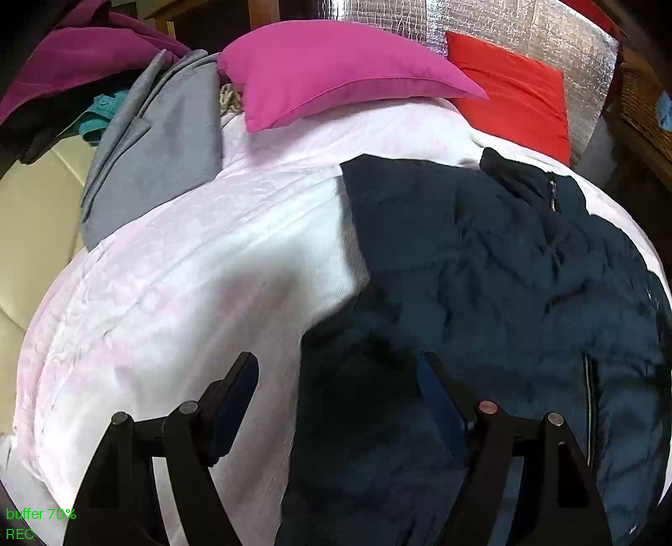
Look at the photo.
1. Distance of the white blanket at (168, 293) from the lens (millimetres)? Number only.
212
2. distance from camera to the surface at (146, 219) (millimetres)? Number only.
309
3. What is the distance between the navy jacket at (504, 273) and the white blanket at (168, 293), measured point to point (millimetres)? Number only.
290
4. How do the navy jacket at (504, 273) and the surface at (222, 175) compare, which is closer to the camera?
navy jacket at (504, 273)
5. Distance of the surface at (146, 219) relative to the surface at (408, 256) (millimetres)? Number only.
378
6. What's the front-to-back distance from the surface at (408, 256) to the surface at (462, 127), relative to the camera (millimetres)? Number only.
217
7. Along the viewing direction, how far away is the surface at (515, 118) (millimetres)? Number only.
436
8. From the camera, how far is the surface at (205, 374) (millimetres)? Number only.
171
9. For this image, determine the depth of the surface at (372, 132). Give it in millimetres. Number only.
365
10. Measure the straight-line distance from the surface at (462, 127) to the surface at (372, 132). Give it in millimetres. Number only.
200
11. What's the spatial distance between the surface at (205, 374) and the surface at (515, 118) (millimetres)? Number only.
804
